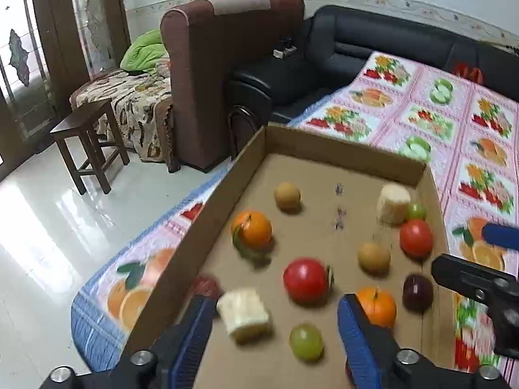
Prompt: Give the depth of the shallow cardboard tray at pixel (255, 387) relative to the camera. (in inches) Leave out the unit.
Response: 6.9

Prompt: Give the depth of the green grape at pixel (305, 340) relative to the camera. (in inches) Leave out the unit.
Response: 7.1

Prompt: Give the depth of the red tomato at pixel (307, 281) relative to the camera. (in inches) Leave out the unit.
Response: 8.0

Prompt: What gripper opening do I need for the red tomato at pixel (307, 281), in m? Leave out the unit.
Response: 0.037

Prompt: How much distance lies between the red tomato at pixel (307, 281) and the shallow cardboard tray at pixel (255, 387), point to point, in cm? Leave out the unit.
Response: 8.4

